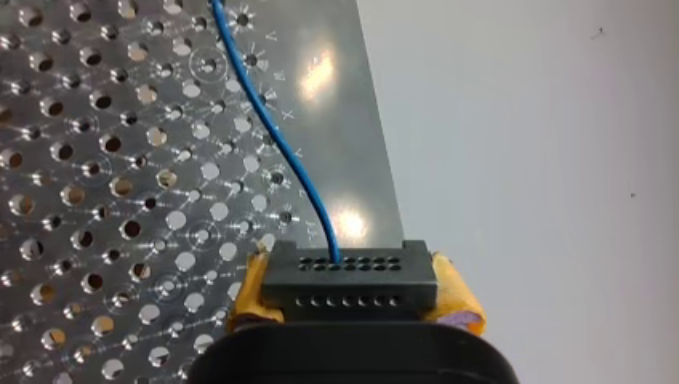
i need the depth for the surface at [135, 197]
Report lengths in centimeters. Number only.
22.2

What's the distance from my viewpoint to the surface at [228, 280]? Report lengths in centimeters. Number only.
23.3

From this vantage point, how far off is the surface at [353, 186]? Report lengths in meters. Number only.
0.253

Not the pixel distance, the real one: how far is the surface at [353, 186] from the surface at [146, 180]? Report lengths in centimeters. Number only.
10.1

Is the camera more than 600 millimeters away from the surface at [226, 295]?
no

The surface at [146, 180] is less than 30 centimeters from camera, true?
yes

